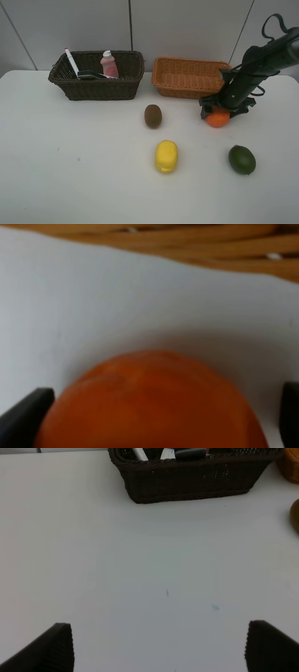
**Question:** lateral/vertical alignment correction for the orange at (152, 402)
Answer in centimetres. Answer in JSON. Use signs: + is right and down.
**Answer:** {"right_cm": -0.6, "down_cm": -1.8}

**Question:** What is the distance between the camera and the orange at (152, 402) in centimetres? Answer in JSON.
**Answer:** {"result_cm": 9.1}

